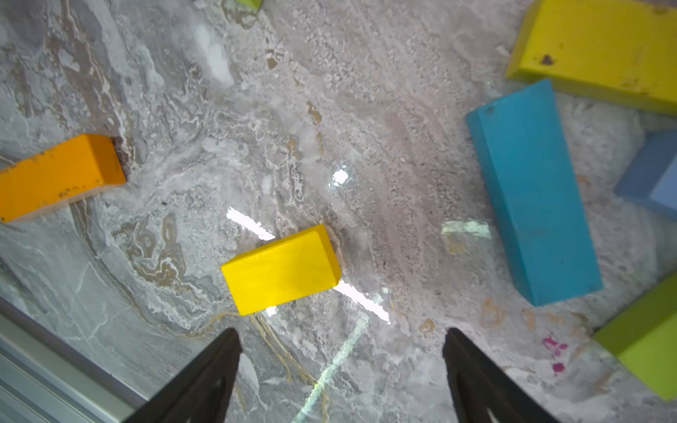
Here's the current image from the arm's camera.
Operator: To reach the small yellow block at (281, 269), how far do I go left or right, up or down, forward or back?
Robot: That's 1.2 in to the left, 0.1 in up and 1.5 in forward.
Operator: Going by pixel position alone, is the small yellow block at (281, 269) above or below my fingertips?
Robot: The small yellow block at (281, 269) appears above the fingertips in the frame.
